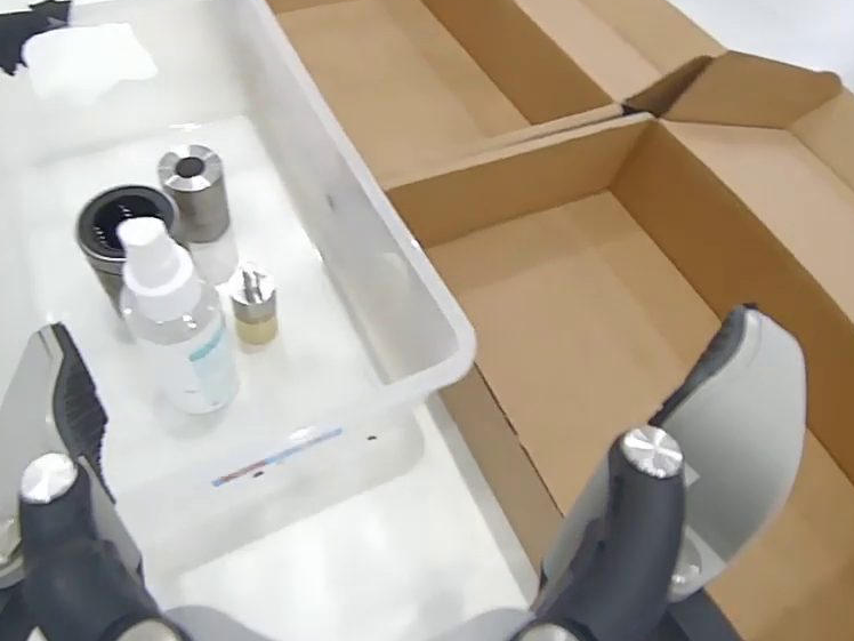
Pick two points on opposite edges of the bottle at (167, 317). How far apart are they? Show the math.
Real size ≈ 3.9 cm
Edges: (130, 333), (220, 296)
Size in the image = √((220 - 130)² + (333 - 296)²) = 97 px
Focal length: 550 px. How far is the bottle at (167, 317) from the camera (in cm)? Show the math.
Depth = focal length × real size / size in the image = 550 × 3.9 / 97 = 22.1 cm
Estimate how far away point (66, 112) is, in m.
0.362
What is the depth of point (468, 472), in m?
0.292
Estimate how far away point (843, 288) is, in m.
0.310
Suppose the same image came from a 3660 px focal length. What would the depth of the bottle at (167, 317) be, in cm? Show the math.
Depth = focal length × real size / size in the image = 3660 × 3.9 / 97 = 147.2 cm
